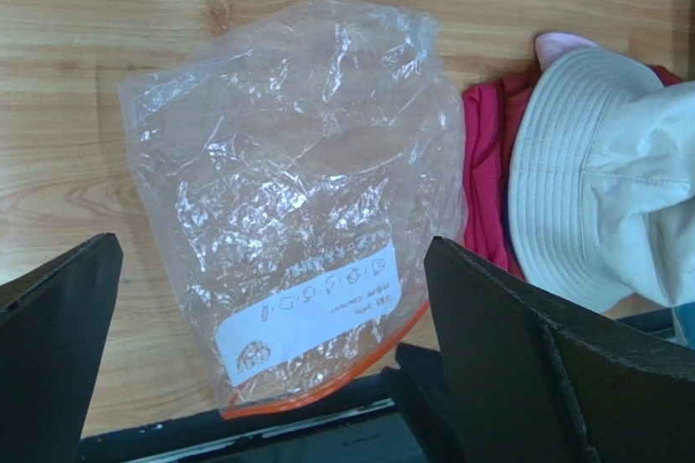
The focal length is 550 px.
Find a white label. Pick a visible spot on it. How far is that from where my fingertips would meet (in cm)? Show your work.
Where the fingertips would meet: at (272, 248), depth ≈ 14.9 cm
White label: at (348, 297), depth ≈ 39.2 cm
Forward = object depth - fingertip depth = 39.2 - 14.9 = 24.3 cm
Right of the fingertips ≈ 5.3 cm
Down from the fingertips ≈ 6.6 cm
Straight-line distance = √(forward² + right² + down²) = √(24.3² + 5.3² + 6.6²) = 25.7 cm
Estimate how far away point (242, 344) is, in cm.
37.5
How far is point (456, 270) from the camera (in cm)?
12.7
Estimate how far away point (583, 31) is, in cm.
52.4
